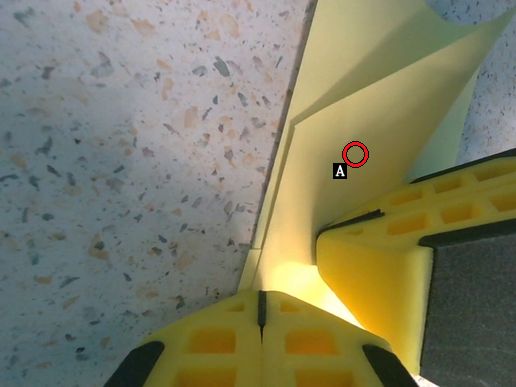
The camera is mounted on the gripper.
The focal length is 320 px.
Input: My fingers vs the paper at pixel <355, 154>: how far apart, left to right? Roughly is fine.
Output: The off-center distance of the paper at pixel <355, 154> from the gripper centerline is 31 millimeters right.
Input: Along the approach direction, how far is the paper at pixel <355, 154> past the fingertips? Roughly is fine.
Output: To be level with the paper at pixel <355, 154>, the gripper must still advance 32 millimeters.
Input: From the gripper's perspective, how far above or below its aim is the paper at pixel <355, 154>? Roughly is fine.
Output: To bring the jaws onto the paper at pixel <355, 154> vertically in the wrist view, the gripper should travel 37 millimeters up.
